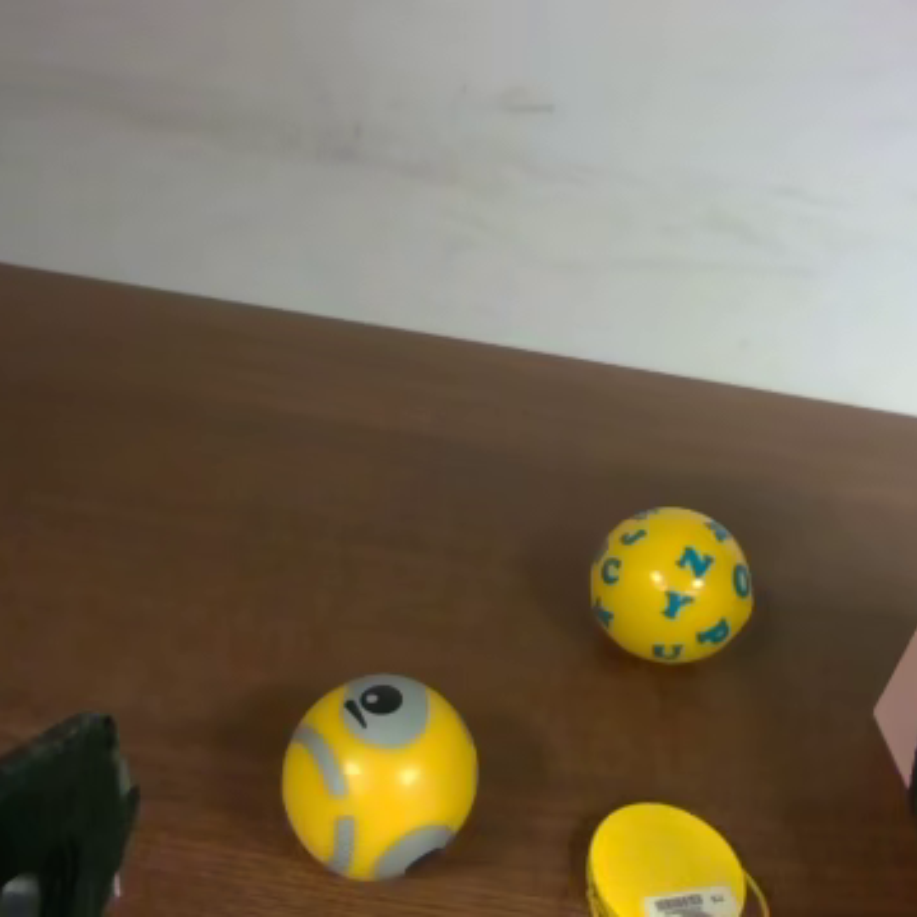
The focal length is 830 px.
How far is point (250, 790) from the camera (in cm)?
27.2
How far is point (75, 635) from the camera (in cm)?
31.8
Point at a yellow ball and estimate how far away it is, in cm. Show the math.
Location: (383, 750)
Edge pixels: (293, 830), (462, 721)
Size in the image = √((462 − 293)² + (830 − 721)²) = 201 px
True size ≈ 5.6 cm
Depth = focal length × true size ÷ size in the image = 830 × 5.6 ÷ 201 = 23.1 cm
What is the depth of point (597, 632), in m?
0.36
